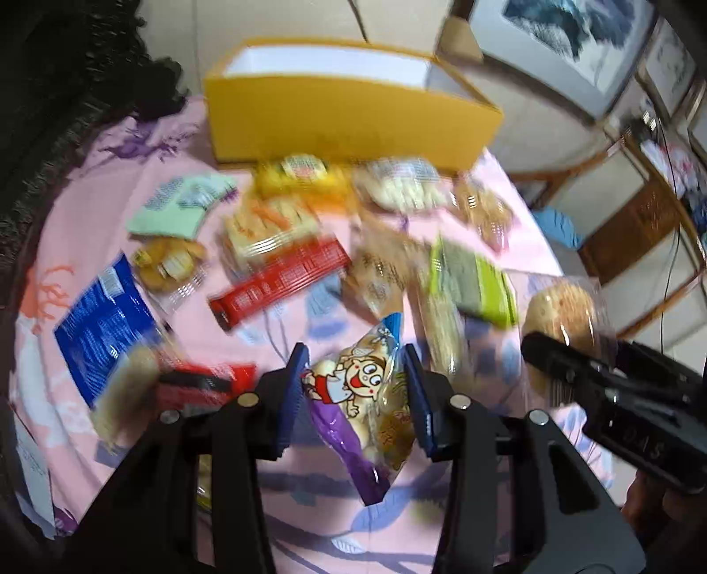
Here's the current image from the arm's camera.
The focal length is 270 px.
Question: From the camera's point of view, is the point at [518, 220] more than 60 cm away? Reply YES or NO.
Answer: NO.

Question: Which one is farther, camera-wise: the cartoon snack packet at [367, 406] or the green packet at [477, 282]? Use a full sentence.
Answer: In this photo, of the cartoon snack packet at [367, 406] and the green packet at [477, 282], the more distant one is the green packet.

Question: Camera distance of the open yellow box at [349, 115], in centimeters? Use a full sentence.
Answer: The estimated depth of the open yellow box at [349, 115] from the camera is 23.6 cm.

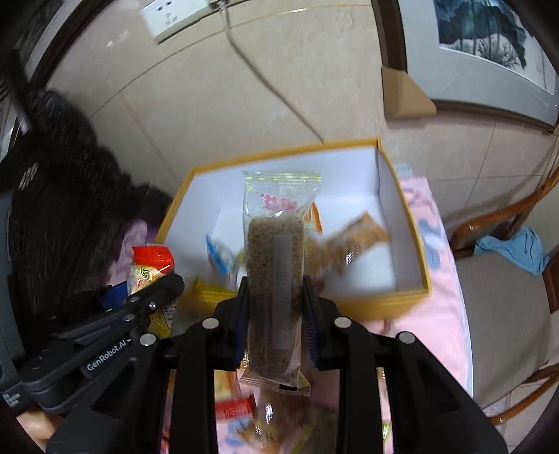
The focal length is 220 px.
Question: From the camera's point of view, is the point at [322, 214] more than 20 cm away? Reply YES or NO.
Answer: YES.

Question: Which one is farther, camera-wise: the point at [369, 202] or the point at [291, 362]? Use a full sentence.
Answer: In this photo, of the point at [369, 202] and the point at [291, 362], the more distant one is the point at [369, 202].

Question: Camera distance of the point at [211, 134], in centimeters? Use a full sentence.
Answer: The estimated depth of the point at [211, 134] from the camera is 38.0 cm.

